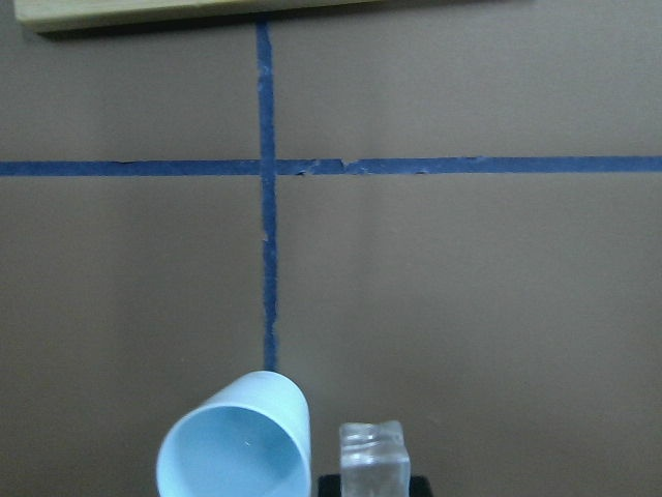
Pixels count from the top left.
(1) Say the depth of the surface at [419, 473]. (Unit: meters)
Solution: 0.315 m
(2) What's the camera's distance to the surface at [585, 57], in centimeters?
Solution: 29.3 cm
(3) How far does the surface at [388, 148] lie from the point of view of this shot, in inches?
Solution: 12.0 in
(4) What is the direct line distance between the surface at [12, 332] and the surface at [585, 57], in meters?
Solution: 0.415 m
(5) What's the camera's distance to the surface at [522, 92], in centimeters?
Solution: 29.6 cm
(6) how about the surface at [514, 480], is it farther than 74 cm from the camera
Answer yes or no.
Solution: no
